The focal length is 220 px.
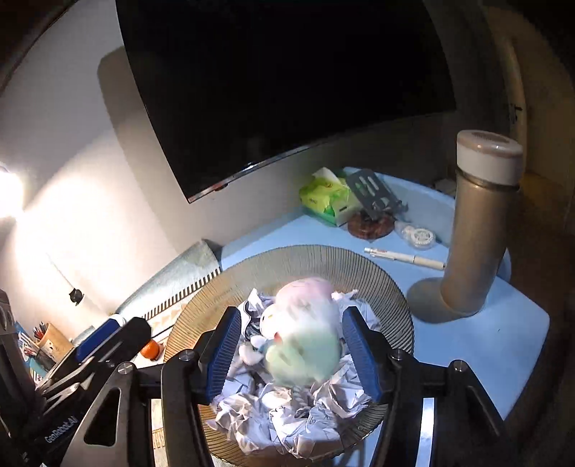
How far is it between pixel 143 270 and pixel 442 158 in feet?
3.714

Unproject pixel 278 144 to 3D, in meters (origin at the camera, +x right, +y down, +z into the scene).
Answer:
(-0.021, -0.197, 0.364)

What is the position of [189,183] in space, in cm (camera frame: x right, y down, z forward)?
(-16.8, -11.8, 33.0)

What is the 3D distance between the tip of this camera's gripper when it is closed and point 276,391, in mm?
96

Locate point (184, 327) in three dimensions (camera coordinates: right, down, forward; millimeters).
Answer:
(-137, 95, 254)

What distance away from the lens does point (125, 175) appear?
1.131 ft

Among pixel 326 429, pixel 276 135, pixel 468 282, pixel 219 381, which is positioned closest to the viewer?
pixel 219 381

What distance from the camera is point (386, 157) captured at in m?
0.599

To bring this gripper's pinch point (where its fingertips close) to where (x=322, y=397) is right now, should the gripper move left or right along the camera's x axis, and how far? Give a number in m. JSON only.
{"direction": "right", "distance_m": 0.025}

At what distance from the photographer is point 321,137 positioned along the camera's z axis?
39.1cm

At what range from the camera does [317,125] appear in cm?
37.5

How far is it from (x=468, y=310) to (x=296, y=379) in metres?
0.226

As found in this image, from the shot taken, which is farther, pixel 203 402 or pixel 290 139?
pixel 290 139

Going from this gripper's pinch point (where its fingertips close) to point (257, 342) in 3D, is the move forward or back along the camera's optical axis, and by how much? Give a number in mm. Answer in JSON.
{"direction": "forward", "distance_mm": 77}

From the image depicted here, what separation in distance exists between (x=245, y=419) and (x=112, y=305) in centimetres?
52.2

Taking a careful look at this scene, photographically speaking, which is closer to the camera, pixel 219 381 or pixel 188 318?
pixel 219 381

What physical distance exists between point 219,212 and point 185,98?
26.9 cm

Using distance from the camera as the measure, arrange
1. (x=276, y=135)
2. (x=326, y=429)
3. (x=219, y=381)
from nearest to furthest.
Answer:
(x=219, y=381) < (x=326, y=429) < (x=276, y=135)

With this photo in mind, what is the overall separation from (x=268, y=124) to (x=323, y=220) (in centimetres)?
23.6

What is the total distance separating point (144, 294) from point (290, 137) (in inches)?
19.31

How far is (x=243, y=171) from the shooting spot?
362 millimetres

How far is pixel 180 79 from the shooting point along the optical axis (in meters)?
0.236

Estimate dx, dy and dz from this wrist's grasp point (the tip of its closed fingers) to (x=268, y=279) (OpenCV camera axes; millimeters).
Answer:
(-32, 0, 190)

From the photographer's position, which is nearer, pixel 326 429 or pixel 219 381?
pixel 219 381

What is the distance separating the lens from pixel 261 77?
0.943 ft

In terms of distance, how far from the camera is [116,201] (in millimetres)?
357

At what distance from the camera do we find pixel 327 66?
12.45 inches
